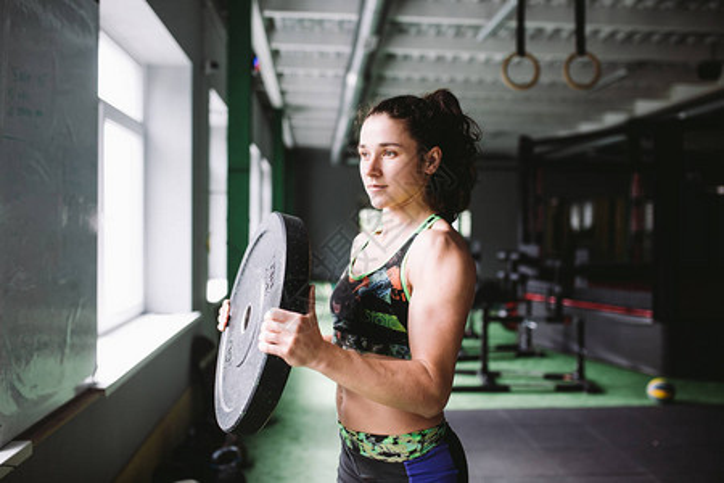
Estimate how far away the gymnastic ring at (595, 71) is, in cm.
398.6
